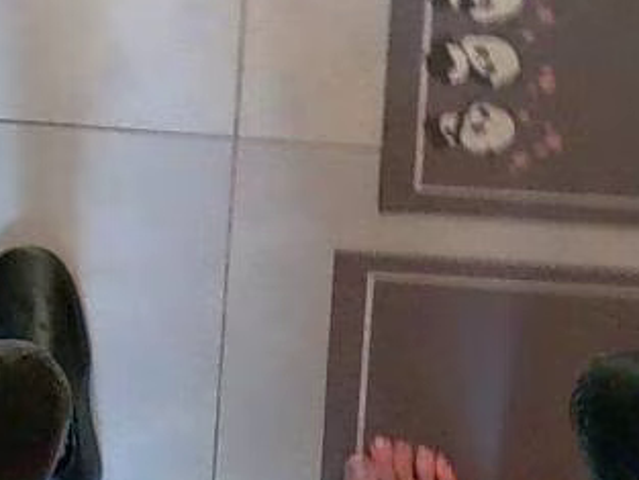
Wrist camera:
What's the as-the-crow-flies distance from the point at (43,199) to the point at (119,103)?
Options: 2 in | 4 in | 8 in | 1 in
4 in
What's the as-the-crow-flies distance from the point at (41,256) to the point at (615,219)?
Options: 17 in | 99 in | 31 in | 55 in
17 in
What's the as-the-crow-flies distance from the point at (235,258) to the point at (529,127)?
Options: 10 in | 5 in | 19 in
10 in
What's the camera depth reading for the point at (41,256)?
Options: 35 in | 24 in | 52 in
24 in
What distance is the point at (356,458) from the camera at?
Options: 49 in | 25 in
25 in
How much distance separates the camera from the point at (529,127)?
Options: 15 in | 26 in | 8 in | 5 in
26 in
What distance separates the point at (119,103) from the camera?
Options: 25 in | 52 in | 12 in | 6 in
25 in
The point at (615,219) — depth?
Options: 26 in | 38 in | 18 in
26 in
